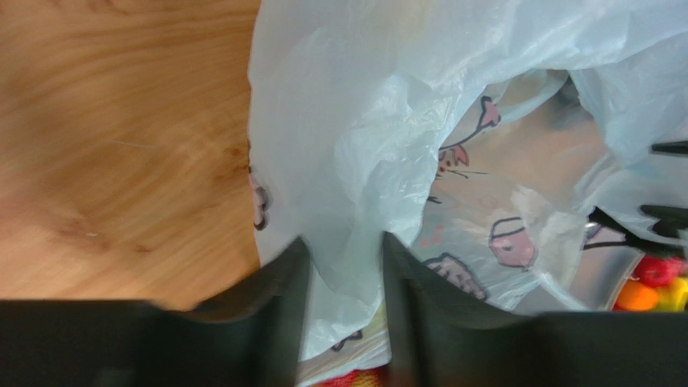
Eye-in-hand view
Q: Is the spot at <26, 273> or the spot at <670, 273> the nearer one?
A: The spot at <26, 273>
Q: Is the spot at <208, 272> or the spot at <74, 193> the nearer one?
A: The spot at <74, 193>
Q: Is the spot at <231, 190> or the spot at <168, 94> the nearer one?
A: The spot at <168, 94>
Q: How far is the spot at <670, 273> to the spot at <26, 273>?
A: 108.8 cm
Q: Where along the depth axis is the spot at <181, 173>, counting from the camera?
A: 20.0 cm
